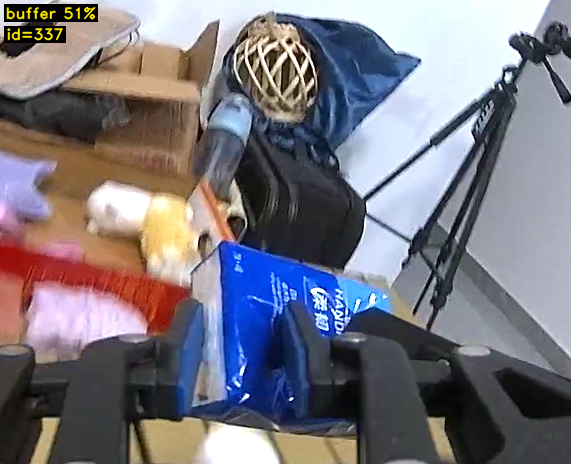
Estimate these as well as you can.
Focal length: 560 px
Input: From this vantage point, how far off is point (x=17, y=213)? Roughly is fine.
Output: Somewhere near 529 millimetres.
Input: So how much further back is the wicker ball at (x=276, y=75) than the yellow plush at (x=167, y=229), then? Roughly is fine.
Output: Depth difference is 493 millimetres.
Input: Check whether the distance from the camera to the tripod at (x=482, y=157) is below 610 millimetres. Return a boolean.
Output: False
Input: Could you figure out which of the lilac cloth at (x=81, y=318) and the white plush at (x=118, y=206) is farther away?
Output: I'd go with the white plush.
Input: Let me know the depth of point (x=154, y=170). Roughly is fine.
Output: Depth: 655 millimetres.
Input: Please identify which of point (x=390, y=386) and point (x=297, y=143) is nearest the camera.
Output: The nearer one is point (x=390, y=386).
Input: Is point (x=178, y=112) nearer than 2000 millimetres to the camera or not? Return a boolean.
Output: True
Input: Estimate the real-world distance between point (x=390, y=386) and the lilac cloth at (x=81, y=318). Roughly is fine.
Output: I get 372 millimetres.
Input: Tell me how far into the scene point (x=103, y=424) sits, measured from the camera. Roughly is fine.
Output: Somewhere near 73 millimetres.
